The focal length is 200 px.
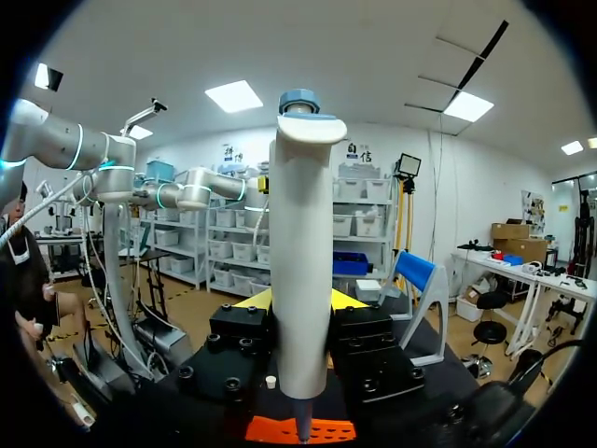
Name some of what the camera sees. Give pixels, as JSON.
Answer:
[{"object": "pipette", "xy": [300, 252]}]

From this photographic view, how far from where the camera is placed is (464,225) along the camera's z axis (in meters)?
2.303

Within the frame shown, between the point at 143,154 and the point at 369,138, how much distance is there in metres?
5.169

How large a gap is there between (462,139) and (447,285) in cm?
345.8

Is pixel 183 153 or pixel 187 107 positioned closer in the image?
pixel 187 107

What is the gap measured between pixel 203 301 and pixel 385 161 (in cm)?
313.5

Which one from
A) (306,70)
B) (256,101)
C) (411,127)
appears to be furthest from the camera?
(411,127)

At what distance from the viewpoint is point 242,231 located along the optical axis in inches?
93.47

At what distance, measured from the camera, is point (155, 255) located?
1.364 meters

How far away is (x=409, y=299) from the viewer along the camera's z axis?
595mm

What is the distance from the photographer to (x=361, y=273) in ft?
6.680

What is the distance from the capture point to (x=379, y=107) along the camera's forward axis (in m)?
2.184

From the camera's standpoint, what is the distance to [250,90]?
193.0cm

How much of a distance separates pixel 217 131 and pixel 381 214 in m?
3.064

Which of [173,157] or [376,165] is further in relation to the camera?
[173,157]

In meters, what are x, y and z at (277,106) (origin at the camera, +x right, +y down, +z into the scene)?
(-0.346, -1.546, 2.412)

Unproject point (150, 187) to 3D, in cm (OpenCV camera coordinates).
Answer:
(-75.7, -15.5, 75.9)

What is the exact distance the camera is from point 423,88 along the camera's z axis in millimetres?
1541
